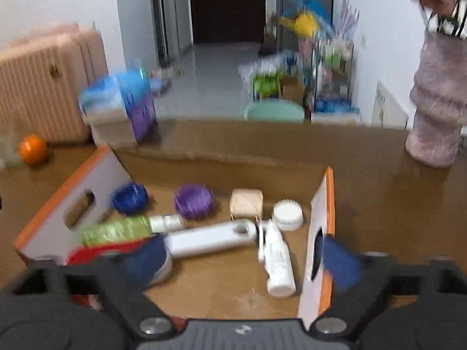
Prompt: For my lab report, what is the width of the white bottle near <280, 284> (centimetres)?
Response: About 2.7cm.

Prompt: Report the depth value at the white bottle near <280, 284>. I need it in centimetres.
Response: About 27.6cm.

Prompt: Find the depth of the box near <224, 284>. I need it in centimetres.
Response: About 30.5cm.

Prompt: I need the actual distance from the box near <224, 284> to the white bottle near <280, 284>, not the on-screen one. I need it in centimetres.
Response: About 6.5cm.

